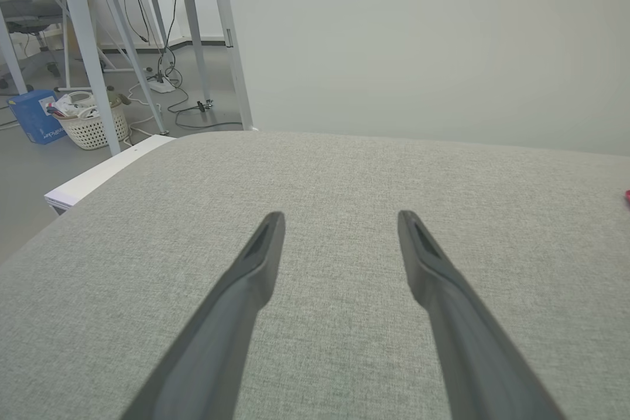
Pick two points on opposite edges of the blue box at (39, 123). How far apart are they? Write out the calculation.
Physical size ≈ 21.5 cm
Endpoints: (29, 92), (46, 143)
Size in the image = √((46 − 29)² + (143 − 92)²) = 54 px
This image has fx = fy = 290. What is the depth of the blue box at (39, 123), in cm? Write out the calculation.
Distance = focal length × physical size ÷ size in the image = 290 × 21.5 ÷ 54 = 115.5 cm
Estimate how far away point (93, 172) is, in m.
0.685
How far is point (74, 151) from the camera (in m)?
1.151
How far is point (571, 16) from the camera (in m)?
0.431
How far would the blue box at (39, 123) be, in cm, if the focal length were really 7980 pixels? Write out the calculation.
Distance = focal length × physical size ÷ size in the image = 7980 × 21.5 ÷ 54 = 3177.2 cm
